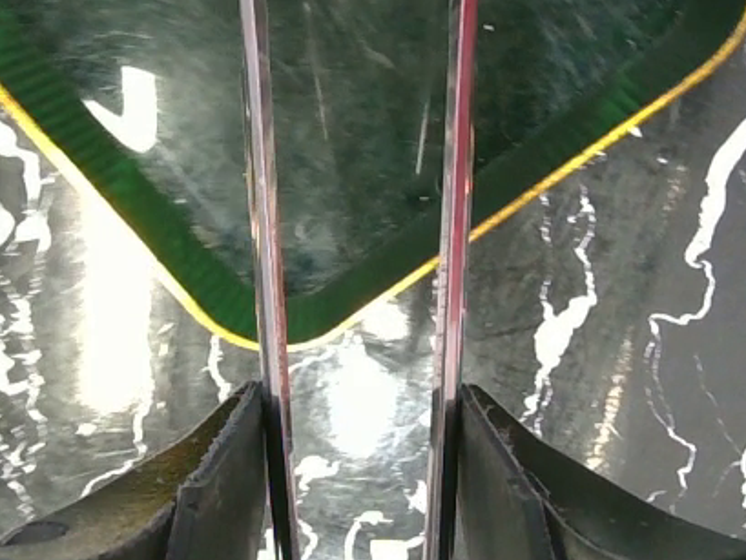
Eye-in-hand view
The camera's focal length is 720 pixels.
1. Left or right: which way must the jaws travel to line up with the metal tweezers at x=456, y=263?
right
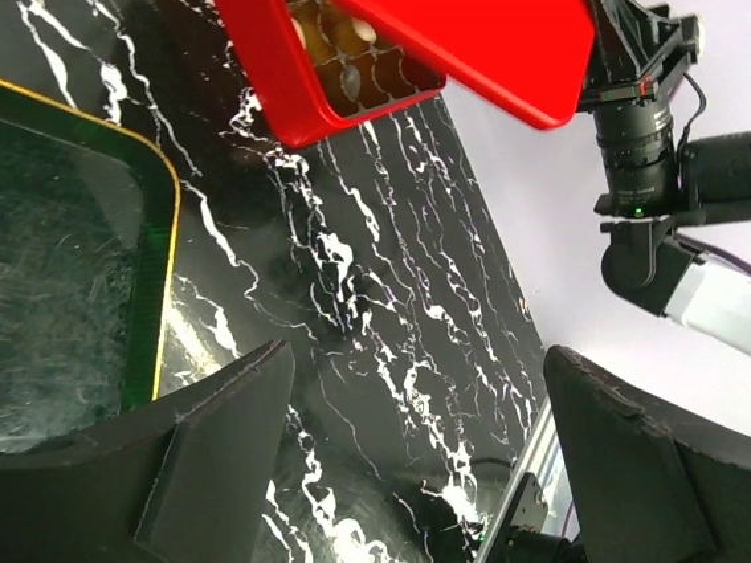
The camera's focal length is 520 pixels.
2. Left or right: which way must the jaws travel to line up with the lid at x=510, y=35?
right
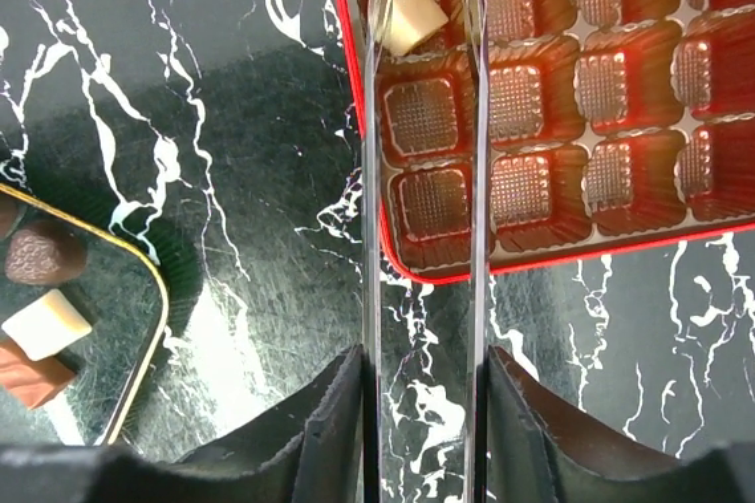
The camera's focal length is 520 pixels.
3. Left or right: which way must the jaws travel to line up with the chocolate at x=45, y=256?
left
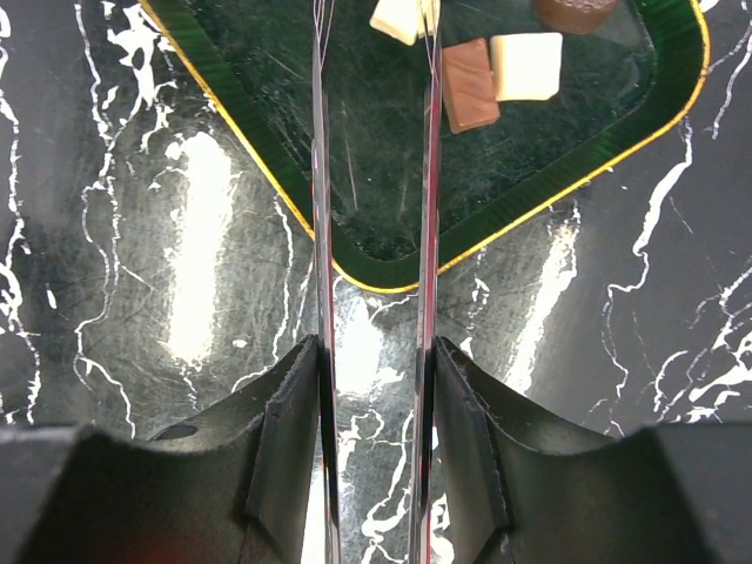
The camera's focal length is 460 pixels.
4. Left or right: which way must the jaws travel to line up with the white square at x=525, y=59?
right
